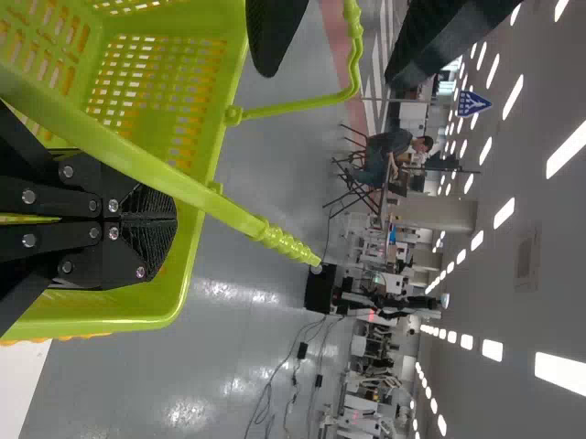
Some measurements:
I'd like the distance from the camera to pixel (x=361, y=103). 6025 mm
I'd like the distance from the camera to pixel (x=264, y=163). 2723 mm
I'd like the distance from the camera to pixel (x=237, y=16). 384 mm
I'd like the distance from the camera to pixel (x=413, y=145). 4498 mm
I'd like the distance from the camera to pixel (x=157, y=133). 383 mm
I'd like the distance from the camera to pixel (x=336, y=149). 4835 mm
